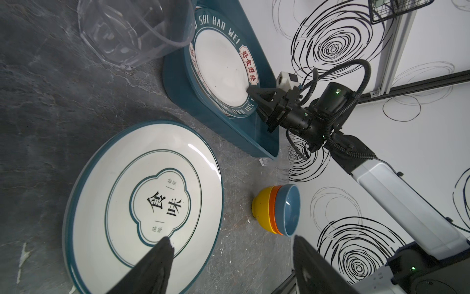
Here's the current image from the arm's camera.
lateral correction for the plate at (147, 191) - left
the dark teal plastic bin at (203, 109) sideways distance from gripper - left 4 cm
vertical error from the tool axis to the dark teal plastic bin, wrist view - up 3 cm
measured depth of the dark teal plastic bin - 23 cm
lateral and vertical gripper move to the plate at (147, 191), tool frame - left 10 cm and down 4 cm
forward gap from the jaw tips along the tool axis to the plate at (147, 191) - 9 cm
